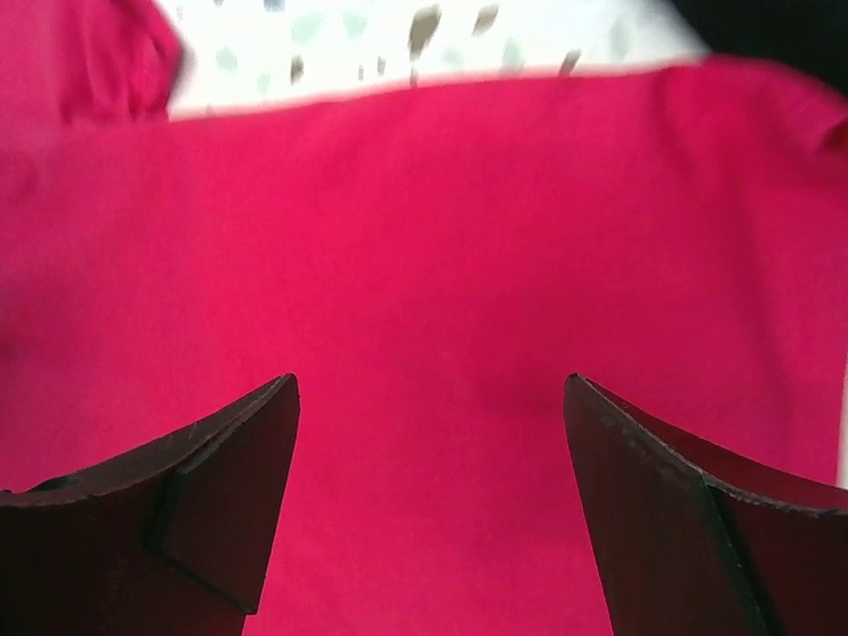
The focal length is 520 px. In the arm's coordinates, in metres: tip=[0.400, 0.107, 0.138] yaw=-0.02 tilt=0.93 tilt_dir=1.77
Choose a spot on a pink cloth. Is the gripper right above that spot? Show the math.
Pink cloth: at (431, 252)
Going straight down, the gripper lands at: (495, 367)
Offset right in the image ≈ -0.030 m
Offset up in the image ≈ 0.056 m
Image right, in the arm's axes = (cos(yaw), sin(yaw)) = (cos(-0.02), sin(-0.02)) = (1.000, -0.020)
Image up, in the arm's axes = (-sin(yaw), cos(yaw)) = (0.020, 1.000)
Move = offset right · image right + offset up · image up = -0.030 · (1.000, -0.020) + 0.056 · (0.020, 1.000) = (-0.029, 0.057) m
Goal = tip + move = (0.400, 0.107) + (-0.029, 0.057) = (0.371, 0.164) m
Length of the move = √((-0.029)² + 0.057²) = 0.064 m
Lined up (within 0.02 m)? 0.064 ≥ 0.02, so no
